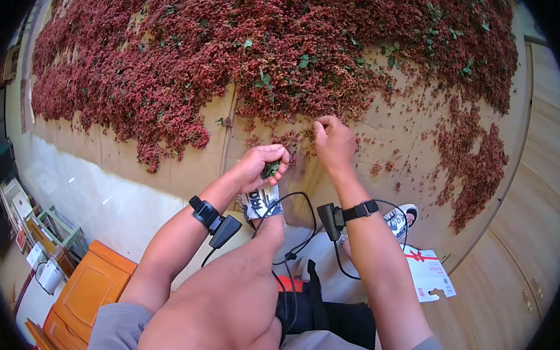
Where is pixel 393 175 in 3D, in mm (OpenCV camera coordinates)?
(328, 1, 500)

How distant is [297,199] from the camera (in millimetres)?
538

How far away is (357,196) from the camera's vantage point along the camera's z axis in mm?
331

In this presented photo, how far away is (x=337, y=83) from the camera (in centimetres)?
38.4

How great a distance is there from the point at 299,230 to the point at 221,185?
1.133ft

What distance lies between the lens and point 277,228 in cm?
44.9

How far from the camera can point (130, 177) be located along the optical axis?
52.4 cm

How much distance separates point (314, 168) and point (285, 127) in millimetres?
128

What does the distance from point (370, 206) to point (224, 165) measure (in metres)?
0.35

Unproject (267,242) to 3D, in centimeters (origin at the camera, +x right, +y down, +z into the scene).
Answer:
(-2.6, 14.1, 39.5)

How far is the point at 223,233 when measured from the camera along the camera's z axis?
1.100 feet

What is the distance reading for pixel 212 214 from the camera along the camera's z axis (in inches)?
12.96

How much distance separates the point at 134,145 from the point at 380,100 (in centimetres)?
70.2

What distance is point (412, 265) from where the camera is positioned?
1.804 ft

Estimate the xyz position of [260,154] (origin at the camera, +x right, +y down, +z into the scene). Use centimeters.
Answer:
(-3.6, -3.8, 36.5)

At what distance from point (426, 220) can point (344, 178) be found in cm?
52.4

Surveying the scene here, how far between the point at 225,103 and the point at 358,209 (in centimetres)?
35.7

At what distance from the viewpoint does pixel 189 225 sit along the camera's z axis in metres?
0.31
